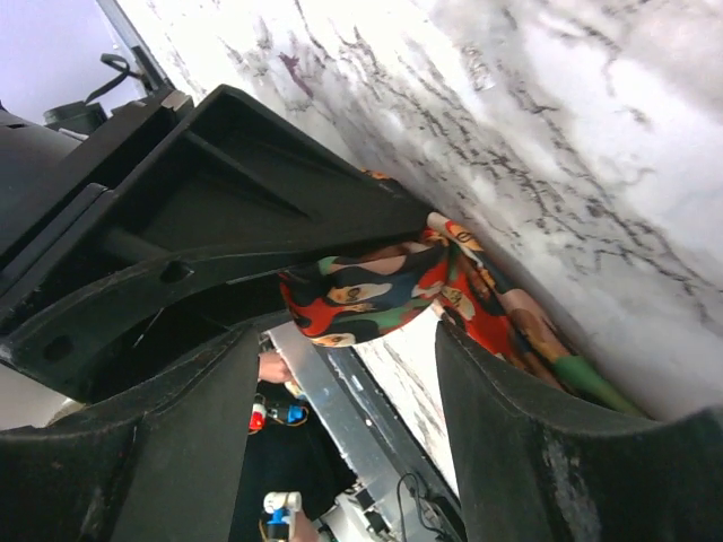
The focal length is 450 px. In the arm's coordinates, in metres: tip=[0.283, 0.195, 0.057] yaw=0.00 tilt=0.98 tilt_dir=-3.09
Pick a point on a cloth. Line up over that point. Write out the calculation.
Cloth: pixel (345, 302)
Where the gripper would land: (449, 270)
Offset right in the image ≈ -0.003 m
Offset up in the image ≈ 0.011 m (measured in the arm's xy plane; from this camera angle, the point appears below the landing spot)
Image right, in the arm's axes = (cos(yaw), sin(yaw)) = (cos(0.00), sin(0.00)) = (1.000, 0.000)
Image up, in the arm's axes = (-sin(yaw), cos(yaw)) = (0.000, 1.000)
Move = offset right × image right + offset up × image up = -0.003 × (1.000, 0.000) + 0.011 × (0.000, 1.000) = (-0.003, 0.011) m
New position = tip + move = (0.283, 0.195) + (-0.003, 0.011) = (0.280, 0.206) m
Length of the move = √((-0.003)² + 0.011²) = 0.011 m
Lined up before moving (within 0.02 m)? 0.011 < 0.02, so yes
